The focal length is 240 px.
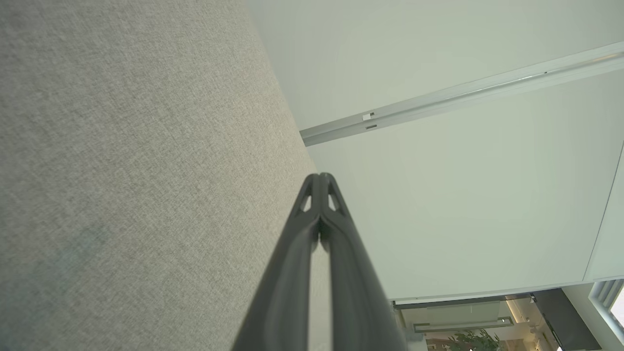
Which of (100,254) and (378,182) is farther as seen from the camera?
(378,182)

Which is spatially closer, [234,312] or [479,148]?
[234,312]

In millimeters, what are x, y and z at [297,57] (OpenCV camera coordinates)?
(-48, -311, 681)

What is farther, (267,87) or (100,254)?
(267,87)

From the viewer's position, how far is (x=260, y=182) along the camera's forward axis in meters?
0.267

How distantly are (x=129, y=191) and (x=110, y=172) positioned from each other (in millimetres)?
15

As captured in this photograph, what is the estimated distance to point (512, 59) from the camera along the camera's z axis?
586 mm

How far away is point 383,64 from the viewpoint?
0.653 meters

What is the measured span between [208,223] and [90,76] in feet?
0.401

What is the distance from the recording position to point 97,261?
0.119m

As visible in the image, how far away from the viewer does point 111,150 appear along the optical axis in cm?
13.4

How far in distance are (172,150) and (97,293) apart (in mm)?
96

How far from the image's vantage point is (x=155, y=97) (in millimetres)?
166

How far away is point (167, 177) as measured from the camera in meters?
0.164

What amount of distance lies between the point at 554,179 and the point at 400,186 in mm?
480

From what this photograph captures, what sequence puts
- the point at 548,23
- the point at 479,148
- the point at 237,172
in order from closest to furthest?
the point at 237,172 → the point at 548,23 → the point at 479,148

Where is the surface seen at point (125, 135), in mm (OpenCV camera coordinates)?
(-117, -19, 143)

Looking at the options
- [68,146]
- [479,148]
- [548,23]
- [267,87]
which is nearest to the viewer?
[68,146]

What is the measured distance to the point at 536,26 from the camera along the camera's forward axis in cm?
54.1

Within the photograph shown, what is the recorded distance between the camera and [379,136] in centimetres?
76.8

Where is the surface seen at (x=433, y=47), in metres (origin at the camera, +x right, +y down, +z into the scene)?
(0.309, -0.306, 0.609)

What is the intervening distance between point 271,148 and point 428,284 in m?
1.138

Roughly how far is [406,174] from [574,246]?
73.3 cm
